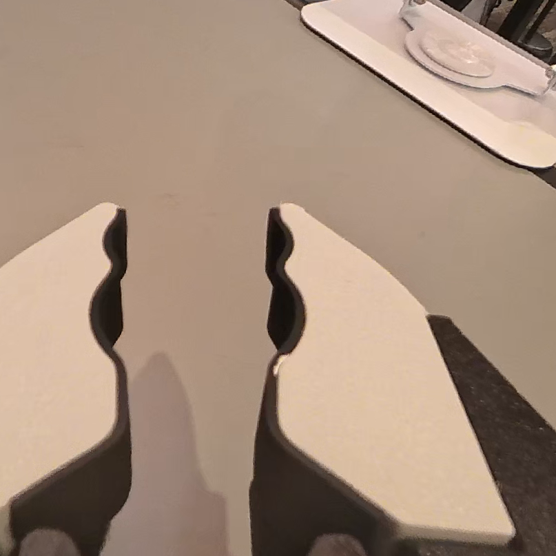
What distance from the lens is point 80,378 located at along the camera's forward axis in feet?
0.252

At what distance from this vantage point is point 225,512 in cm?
18.8

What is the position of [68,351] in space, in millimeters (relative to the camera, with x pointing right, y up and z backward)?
(-33, -11, -81)

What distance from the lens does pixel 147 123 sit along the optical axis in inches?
12.03

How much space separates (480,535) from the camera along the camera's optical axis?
0.067m

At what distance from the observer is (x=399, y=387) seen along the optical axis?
84 millimetres

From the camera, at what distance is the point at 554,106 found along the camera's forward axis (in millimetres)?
463

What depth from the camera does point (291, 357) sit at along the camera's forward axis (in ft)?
0.282

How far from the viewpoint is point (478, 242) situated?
0.326 meters

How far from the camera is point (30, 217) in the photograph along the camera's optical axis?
9.32 inches
